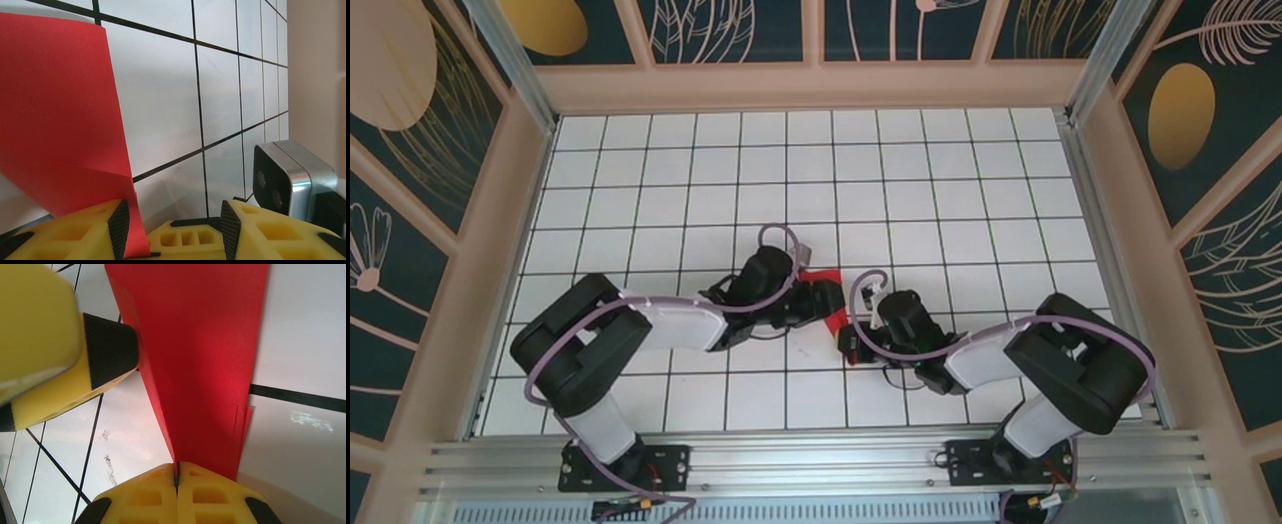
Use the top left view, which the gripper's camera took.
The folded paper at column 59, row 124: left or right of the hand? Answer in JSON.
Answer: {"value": "left"}
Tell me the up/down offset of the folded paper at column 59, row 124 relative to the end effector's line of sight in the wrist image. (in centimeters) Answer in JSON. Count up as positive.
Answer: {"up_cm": 3.1}
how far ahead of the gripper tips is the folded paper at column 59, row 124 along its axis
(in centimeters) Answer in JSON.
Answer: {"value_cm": 2.1}
